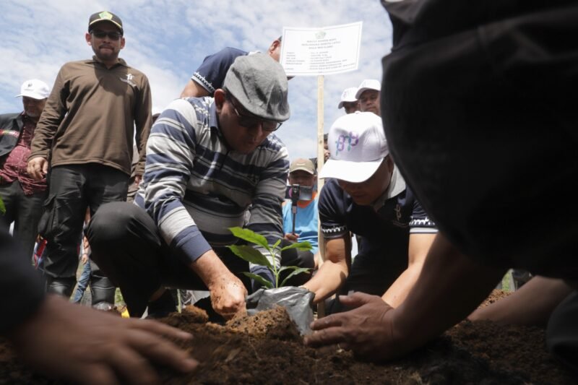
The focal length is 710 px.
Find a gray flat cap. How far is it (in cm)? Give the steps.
Location: (259, 86)
Edges: (235, 58), (286, 119)
Size in the image = √((286 - 235)² + (119 - 58)²) = 80 px
Actual size ≈ 26.2 cm
Depth = focal length · actual size / size in the image = 710 · 26.2 / 80 = 232.5 cm
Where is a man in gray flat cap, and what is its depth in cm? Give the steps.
Location: (201, 194)
Edges: (132, 316), (275, 62)
Size in the image = √((275 - 132)² + (316 - 62)²) = 291 px
Actual size ≈ 100.4 cm
Depth = focal length · actual size / size in the image = 710 · 100.4 / 291 = 245.0 cm
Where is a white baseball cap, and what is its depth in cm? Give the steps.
Location: (355, 147)
Edges: (339, 178), (373, 113)
Size in the image = √((373 - 339)² + (178 - 113)²) = 73 px
Actual size ≈ 25.5 cm
Depth = focal length · actual size / size in the image = 710 · 25.5 / 73 = 248.0 cm
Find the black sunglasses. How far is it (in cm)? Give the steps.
Location: (253, 119)
Edges: (227, 98), (276, 130)
Size in the image = √((276 - 227)² + (130 - 98)²) = 59 px
Actual size ≈ 19.5 cm
Depth = focal length · actual size / size in the image = 710 · 19.5 / 59 = 234.7 cm
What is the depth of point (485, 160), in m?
1.253
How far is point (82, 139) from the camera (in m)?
3.036
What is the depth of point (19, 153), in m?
3.659
